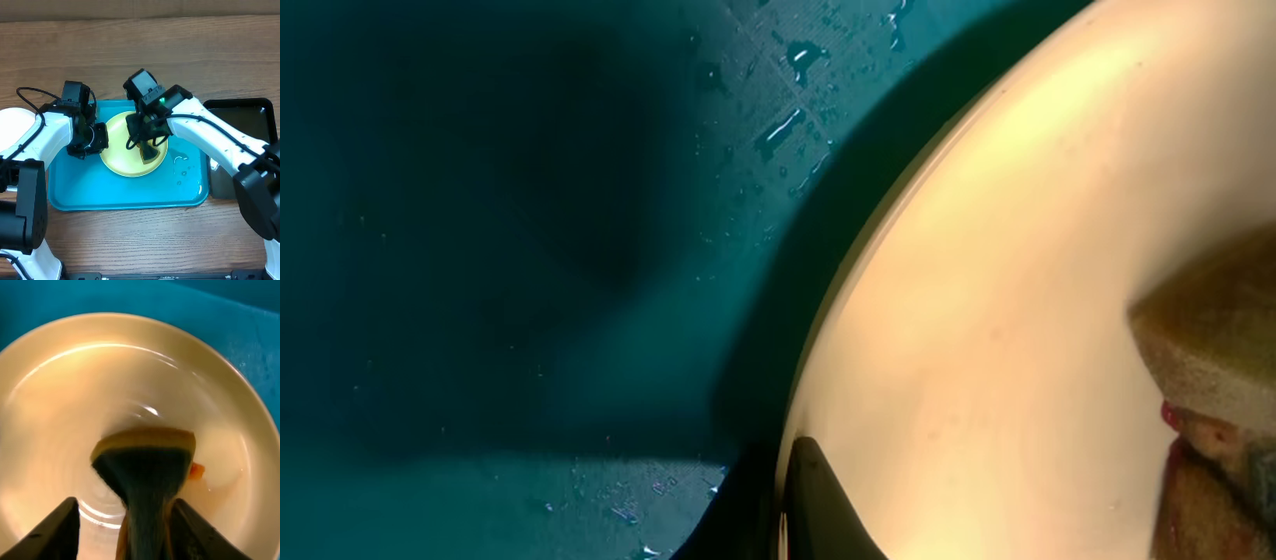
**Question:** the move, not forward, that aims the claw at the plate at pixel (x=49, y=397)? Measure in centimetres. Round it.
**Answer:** left: 5; up: 2

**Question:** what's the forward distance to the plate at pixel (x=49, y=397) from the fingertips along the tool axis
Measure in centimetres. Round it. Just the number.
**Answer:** 7

